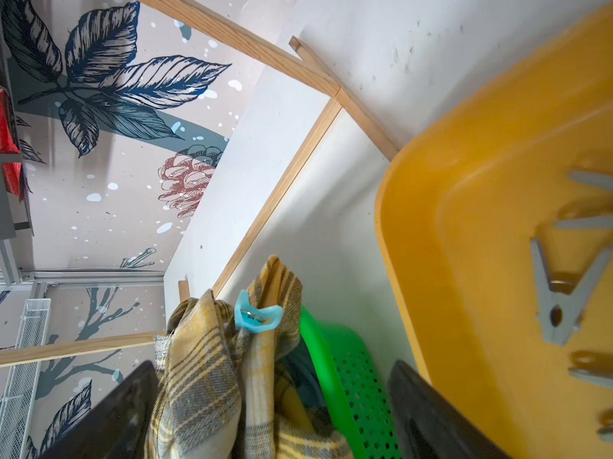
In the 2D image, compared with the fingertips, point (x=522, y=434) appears lower.
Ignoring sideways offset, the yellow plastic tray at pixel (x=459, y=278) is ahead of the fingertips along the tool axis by 4 inches.
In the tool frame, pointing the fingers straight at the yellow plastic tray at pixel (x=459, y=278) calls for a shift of 5 inches right and 1 inch down.
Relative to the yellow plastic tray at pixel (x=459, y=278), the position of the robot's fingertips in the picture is lower.
